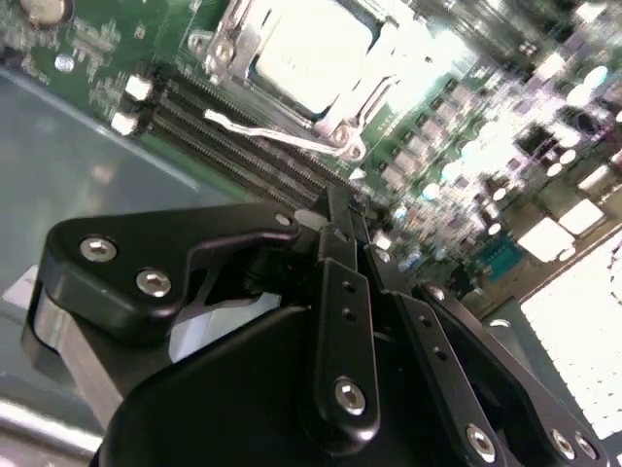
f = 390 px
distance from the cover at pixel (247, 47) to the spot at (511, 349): 198 millimeters
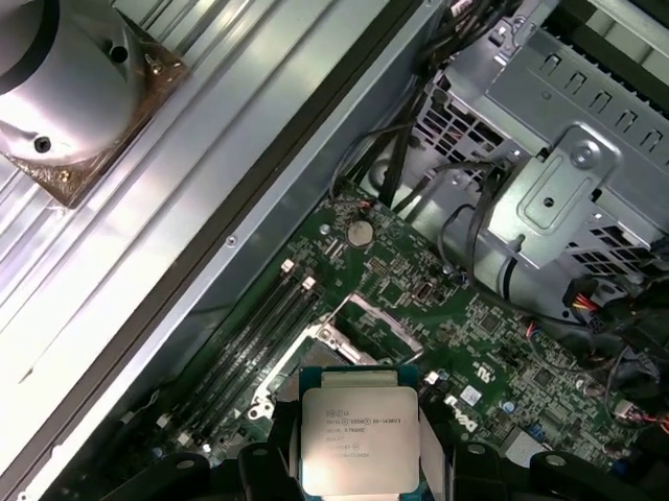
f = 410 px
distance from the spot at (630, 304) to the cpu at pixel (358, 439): 196 millimeters
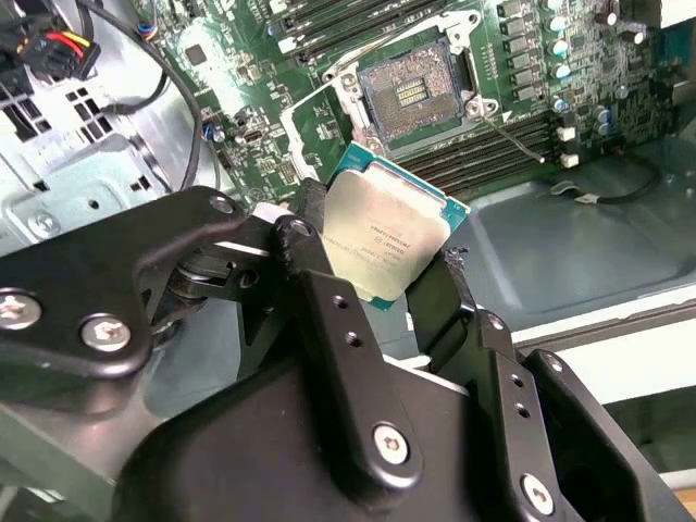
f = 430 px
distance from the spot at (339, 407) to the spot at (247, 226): 61 millimeters
